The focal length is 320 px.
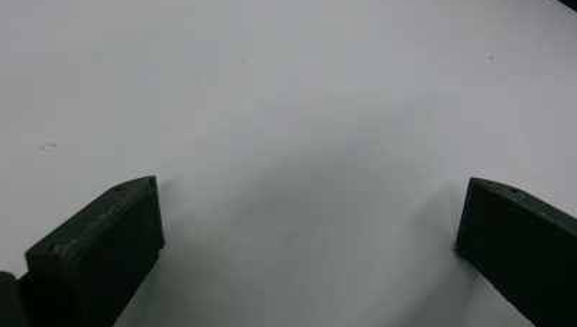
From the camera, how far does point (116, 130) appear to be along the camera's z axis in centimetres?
12.0

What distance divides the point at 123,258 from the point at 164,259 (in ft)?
0.075

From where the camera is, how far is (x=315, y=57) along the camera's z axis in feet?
0.450

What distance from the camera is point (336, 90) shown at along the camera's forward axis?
5.08 inches

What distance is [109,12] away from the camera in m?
0.150

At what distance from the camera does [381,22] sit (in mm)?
147

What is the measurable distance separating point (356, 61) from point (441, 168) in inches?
2.26

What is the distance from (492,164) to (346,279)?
6.9cm

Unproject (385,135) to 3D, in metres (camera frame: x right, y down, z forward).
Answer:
(0.036, -0.011, 0.119)

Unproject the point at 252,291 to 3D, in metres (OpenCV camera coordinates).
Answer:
(-0.011, 0.039, 0.094)

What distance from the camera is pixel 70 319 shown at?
5.4cm

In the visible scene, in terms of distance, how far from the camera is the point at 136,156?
115mm

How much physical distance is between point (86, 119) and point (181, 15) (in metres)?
0.067

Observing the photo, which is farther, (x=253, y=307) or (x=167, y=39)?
(x=167, y=39)

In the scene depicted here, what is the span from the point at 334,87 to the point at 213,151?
56mm

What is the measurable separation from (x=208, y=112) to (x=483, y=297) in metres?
0.108

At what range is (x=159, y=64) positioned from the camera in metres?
0.135

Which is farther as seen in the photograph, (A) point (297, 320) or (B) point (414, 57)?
(B) point (414, 57)

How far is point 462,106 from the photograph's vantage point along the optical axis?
12.6cm

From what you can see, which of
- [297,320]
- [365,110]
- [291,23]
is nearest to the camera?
[297,320]

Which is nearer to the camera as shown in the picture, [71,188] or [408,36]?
[71,188]

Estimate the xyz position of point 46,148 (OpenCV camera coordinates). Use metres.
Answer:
(-0.092, -0.006, 0.116)

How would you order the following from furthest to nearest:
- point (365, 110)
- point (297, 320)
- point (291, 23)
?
1. point (291, 23)
2. point (365, 110)
3. point (297, 320)
